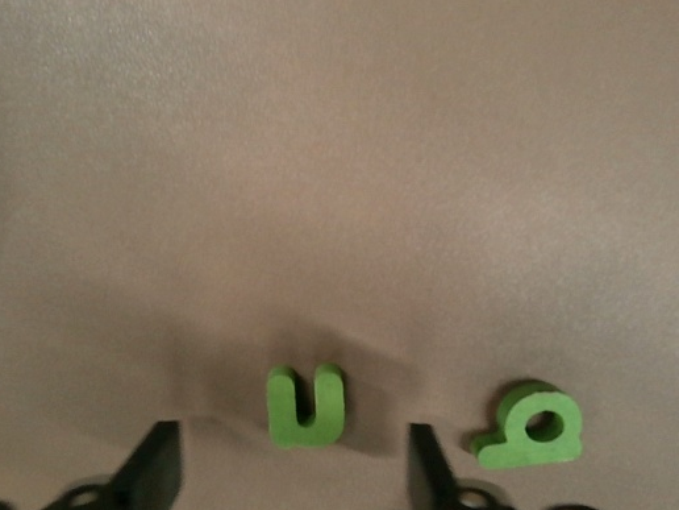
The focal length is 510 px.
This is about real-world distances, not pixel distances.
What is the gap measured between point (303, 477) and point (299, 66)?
12.6 centimetres

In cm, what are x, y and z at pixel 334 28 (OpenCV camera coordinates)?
(-0.1, -6.2, 14.2)

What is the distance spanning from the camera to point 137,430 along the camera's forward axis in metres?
0.158

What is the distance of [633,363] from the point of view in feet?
0.528

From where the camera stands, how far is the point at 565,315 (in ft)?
0.517

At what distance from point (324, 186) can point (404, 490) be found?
0.102 meters

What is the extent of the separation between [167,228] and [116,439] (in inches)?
2.77

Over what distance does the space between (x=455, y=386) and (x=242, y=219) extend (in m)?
0.084

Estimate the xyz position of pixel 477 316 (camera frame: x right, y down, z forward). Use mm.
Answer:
(42, 19, 157)

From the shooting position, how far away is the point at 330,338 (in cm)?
15.6

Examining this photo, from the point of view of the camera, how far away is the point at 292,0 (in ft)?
0.460

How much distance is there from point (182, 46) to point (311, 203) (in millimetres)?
56

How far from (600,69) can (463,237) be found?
0.060m

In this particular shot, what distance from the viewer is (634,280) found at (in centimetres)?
15.7

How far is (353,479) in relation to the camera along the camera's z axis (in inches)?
6.44

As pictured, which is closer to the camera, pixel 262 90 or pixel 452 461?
pixel 262 90

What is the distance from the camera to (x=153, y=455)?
131mm

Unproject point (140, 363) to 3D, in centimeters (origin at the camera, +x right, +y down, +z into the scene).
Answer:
(-6.2, 3.3, 15.5)

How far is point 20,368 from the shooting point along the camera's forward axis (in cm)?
15.3
